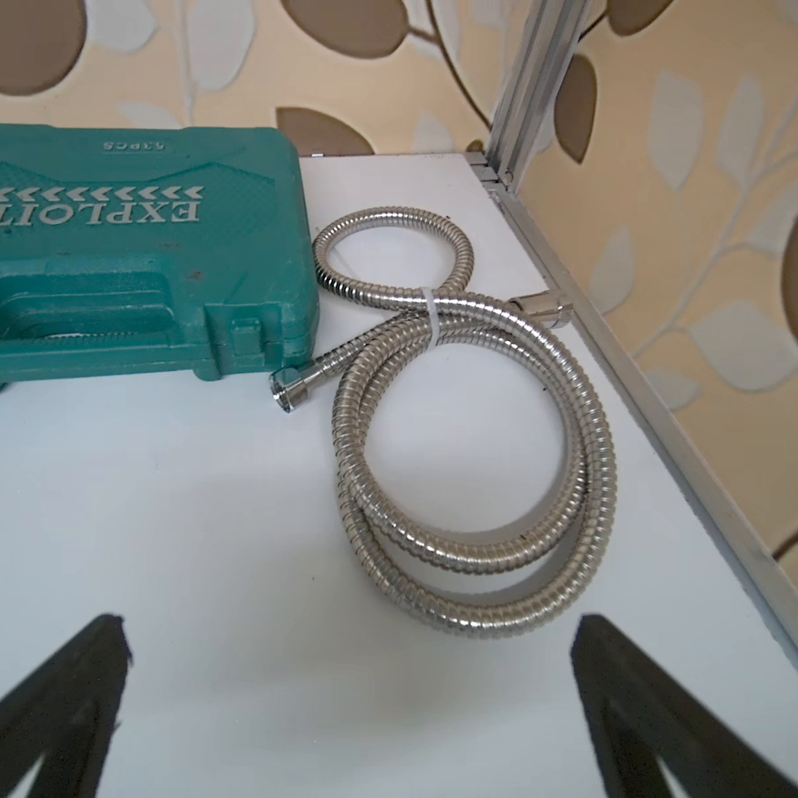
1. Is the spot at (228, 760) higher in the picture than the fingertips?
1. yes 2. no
2
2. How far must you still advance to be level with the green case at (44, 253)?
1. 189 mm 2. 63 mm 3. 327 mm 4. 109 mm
1
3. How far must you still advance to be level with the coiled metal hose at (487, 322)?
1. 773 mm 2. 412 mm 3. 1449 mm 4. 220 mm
4
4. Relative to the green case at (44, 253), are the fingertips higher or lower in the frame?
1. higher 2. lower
2
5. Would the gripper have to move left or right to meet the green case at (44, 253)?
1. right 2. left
2
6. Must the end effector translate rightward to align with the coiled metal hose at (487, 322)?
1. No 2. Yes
2
